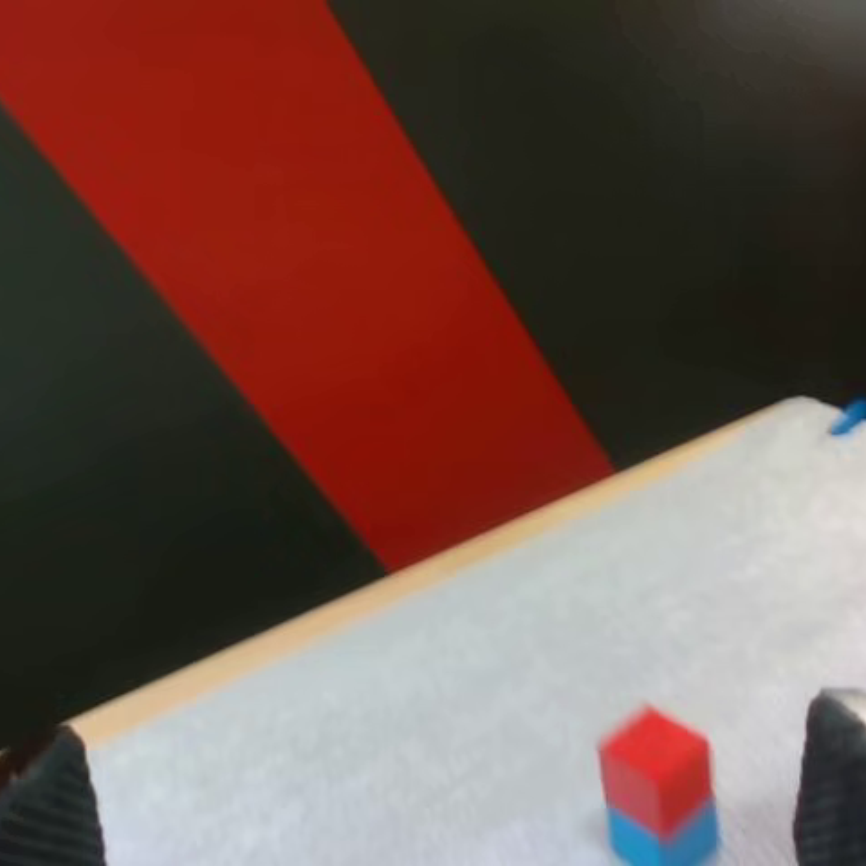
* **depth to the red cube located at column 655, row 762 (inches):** 21
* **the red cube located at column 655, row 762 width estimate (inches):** 2
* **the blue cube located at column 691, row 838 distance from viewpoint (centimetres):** 55
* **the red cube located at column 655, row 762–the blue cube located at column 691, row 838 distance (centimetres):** 5
